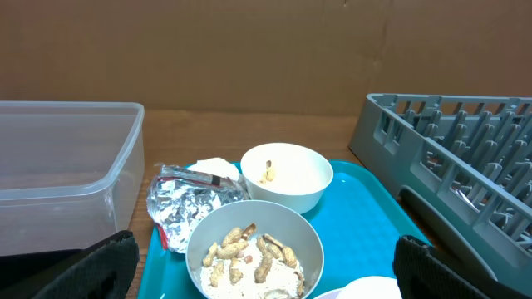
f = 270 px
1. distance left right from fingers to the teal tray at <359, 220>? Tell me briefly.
Around 11.9 cm to the right.
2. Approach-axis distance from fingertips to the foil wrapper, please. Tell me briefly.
About 16.9 cm, forward only.
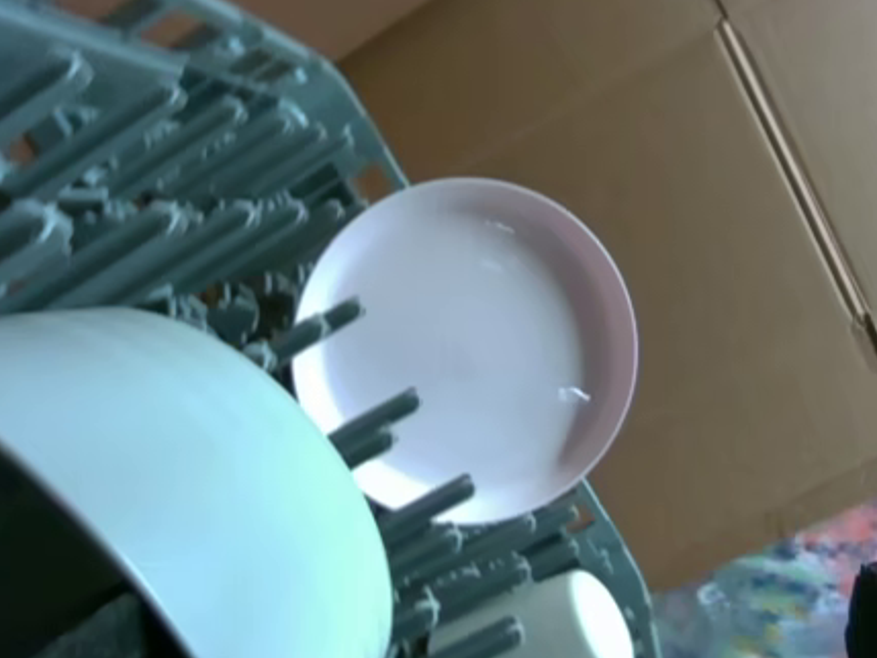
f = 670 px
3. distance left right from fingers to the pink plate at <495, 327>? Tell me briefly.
Around 2.2 cm to the left.
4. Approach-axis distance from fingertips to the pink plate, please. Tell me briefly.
About 27.3 cm, forward only.
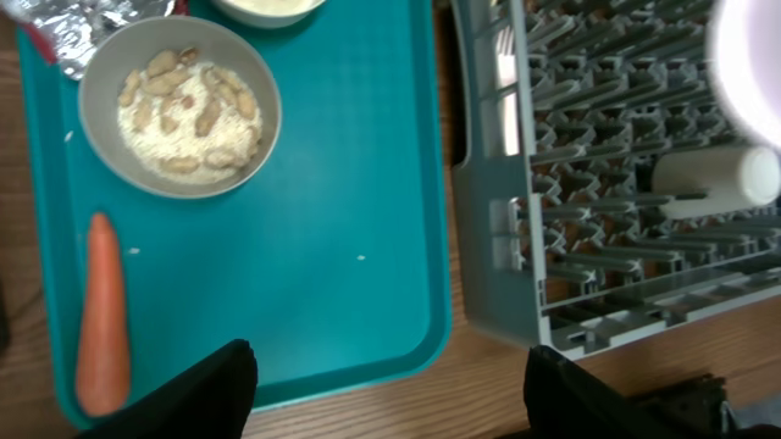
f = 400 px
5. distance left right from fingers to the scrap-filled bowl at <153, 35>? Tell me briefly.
Around 16.0 cm to the left.
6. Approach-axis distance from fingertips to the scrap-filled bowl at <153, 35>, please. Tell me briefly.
About 22.0 cm, forward only.
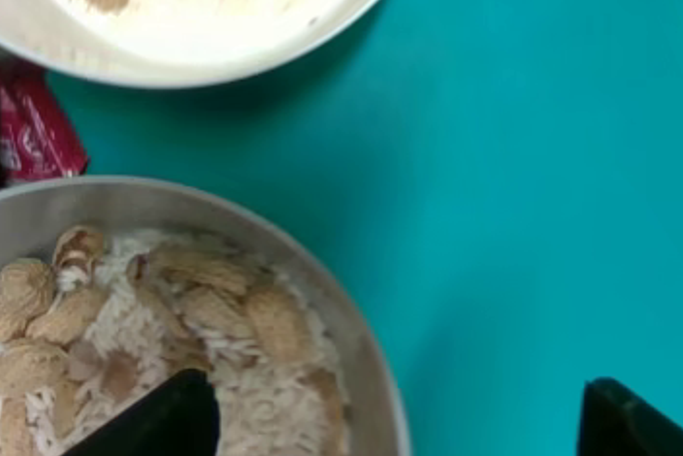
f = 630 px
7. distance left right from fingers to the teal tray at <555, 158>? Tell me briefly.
Around 4.5 cm to the right.
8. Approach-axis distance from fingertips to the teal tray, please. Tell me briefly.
About 9.4 cm, forward only.
